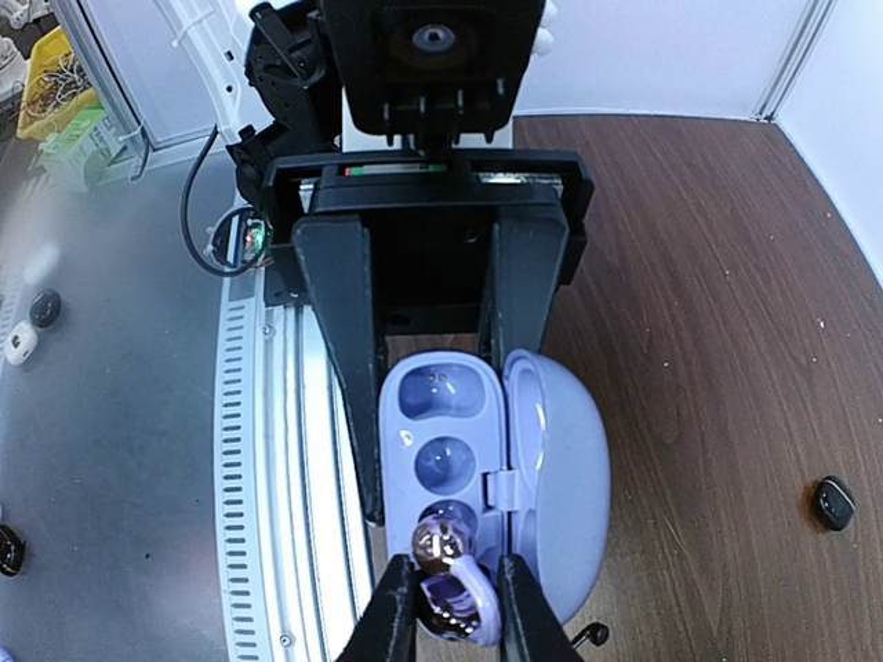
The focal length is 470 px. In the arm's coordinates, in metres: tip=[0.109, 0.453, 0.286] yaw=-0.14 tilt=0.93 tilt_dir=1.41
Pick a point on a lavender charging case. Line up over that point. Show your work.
Lavender charging case: at (513, 448)
Spot straight below the gripper: (455, 578)
Gap right in the picture ≈ 0.012 m
Gap up in the picture ≈ 0.027 m
Picture right, in the arm's axes = (cos(yaw), sin(yaw)) = (cos(-0.14), sin(-0.14)) = (0.990, -0.140)
Picture up, in the arm's axes = (-sin(yaw), cos(yaw)) = (0.140, 0.990)
Move = gap right × picture right + gap up × picture up = 0.012 × (0.990, -0.140) + 0.027 × (0.140, 0.990) = (0.016, 0.025) m
Target = tip + move = (0.109, 0.453) + (0.016, 0.025) = (0.125, 0.478) m
Length of the move = √(0.016² + 0.025²) = 0.030 m
Lined up to begin with (within 0.02 m)? 0.030 ≥ 0.02, so no
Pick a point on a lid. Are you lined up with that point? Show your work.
Lid: at (559, 458)
Spot straight below the gripper: (455, 578)
Gap right in the picture ≈ 0.019 m
Gap up in the picture ≈ 0.021 m
Picture right, in the arm's axes = (cos(yaw), sin(yaw)) = (cos(-0.14), sin(-0.14)) = (0.990, -0.140)
Picture up, in the arm's axes = (-sin(yaw), cos(yaw)) = (0.140, 0.990)
Move = gap right × picture right + gap up × picture up = 0.019 × (0.990, -0.140) + 0.021 × (0.140, 0.990) = (0.022, 0.018) m
Target = tip + move = (0.109, 0.453) + (0.022, 0.018) = (0.131, 0.471) m
Length of the move = √(0.022² + 0.018²) = 0.028 m
Lined up (within 0.02 m)? 0.028 ≥ 0.02, so no
